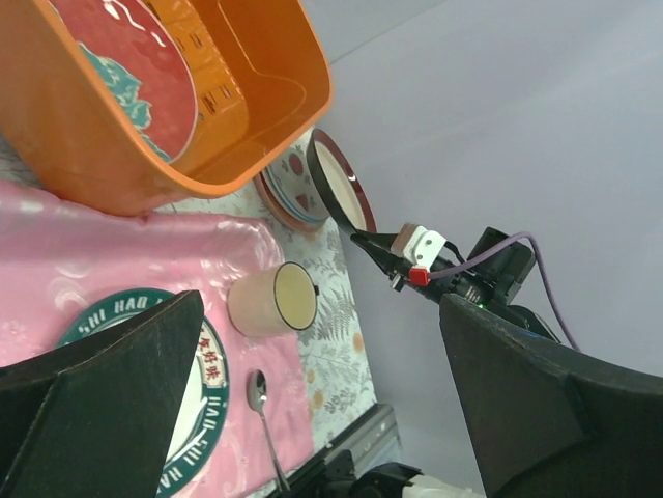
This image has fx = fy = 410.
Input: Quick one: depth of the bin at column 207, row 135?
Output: Roughly 54.1 centimetres.
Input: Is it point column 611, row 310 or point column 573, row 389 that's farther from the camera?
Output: Point column 611, row 310 is farther.
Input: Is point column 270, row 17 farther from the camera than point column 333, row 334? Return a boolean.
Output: false
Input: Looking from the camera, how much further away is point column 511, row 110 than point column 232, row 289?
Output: My estimate is 17.1 centimetres.
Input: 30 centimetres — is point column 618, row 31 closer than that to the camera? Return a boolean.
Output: false
